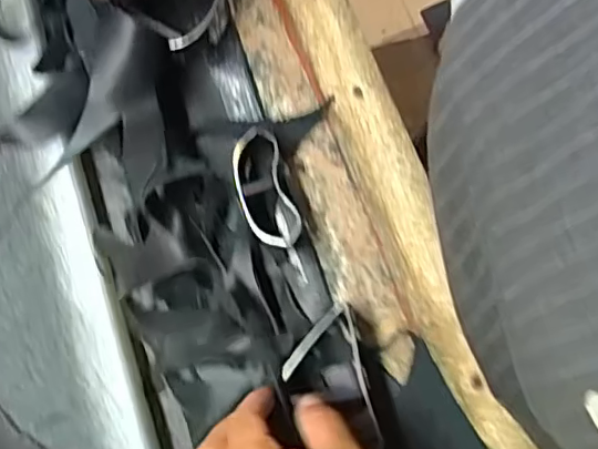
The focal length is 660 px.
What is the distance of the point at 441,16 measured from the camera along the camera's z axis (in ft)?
4.792

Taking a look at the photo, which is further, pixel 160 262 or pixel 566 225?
pixel 160 262

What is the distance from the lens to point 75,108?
0.472 meters

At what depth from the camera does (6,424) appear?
425 mm

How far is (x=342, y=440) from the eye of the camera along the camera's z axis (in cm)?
34.1

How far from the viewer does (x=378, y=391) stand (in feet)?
1.448

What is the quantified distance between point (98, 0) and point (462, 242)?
31.6 centimetres

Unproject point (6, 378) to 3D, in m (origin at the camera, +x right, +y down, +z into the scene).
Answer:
(-0.198, 0.104, 0.430)

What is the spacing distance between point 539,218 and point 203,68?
0.317 m

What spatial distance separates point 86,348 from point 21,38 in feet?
0.766

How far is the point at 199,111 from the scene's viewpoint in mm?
496

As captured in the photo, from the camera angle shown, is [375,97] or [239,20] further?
[239,20]

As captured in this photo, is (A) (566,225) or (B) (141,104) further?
(B) (141,104)

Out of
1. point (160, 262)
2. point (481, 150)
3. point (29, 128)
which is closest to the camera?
point (481, 150)

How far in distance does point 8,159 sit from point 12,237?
0.196ft

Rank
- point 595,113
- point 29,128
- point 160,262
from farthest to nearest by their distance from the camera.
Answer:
point 29,128 → point 160,262 → point 595,113

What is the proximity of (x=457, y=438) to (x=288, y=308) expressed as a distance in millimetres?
135

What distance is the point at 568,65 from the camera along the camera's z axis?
0.233m

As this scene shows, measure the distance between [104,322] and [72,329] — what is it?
0.90 inches

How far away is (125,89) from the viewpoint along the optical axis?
45.6cm

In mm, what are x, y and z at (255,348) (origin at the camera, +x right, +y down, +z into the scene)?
(-30, 84, 442)

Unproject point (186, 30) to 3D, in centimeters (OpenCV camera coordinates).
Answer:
(-8.5, -14.7, 49.0)

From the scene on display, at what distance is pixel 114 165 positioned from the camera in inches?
19.77
